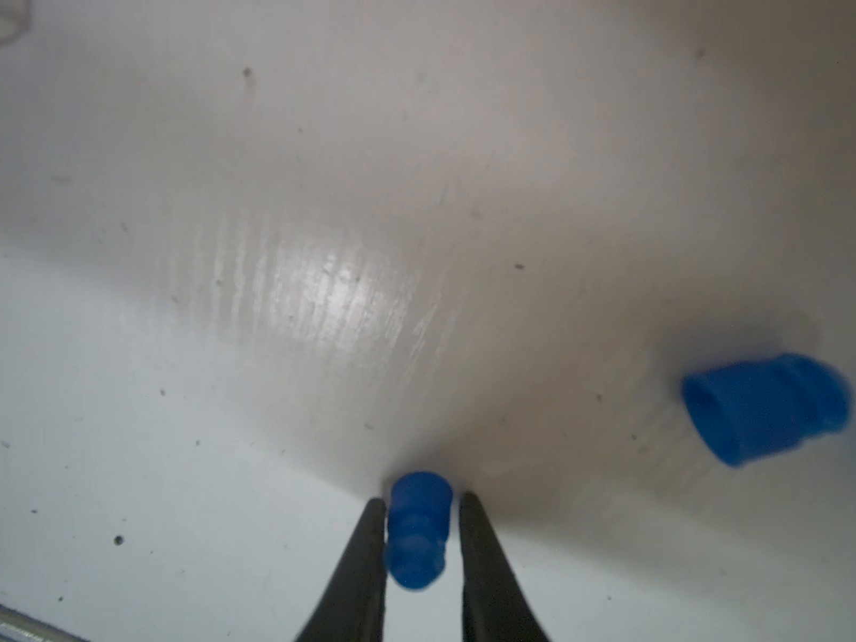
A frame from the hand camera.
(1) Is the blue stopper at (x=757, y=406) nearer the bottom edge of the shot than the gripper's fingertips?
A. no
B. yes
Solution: A
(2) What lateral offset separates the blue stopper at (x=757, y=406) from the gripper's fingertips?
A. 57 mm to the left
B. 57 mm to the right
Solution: B
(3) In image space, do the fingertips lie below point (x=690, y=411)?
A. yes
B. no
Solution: A
